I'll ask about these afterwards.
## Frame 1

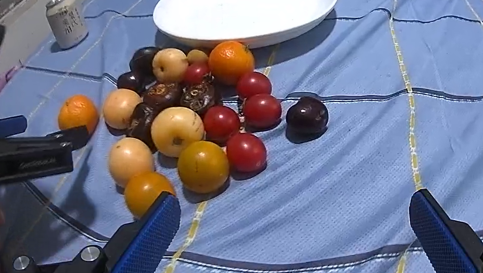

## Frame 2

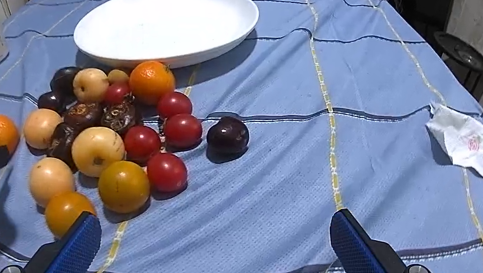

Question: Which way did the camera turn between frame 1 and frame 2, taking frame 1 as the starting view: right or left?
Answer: right

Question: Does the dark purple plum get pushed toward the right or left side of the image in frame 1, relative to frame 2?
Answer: right

